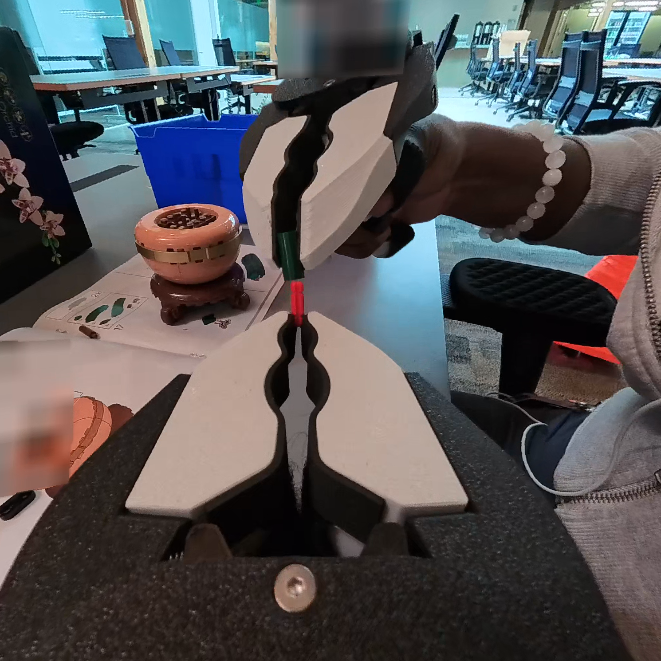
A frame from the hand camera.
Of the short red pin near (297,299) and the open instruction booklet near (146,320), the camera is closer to the short red pin.
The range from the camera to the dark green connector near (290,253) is 122 mm.
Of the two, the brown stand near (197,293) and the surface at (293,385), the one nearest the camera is the surface at (293,385).
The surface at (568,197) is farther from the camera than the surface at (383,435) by 206 mm.
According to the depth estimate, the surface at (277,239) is 124 mm from the camera.
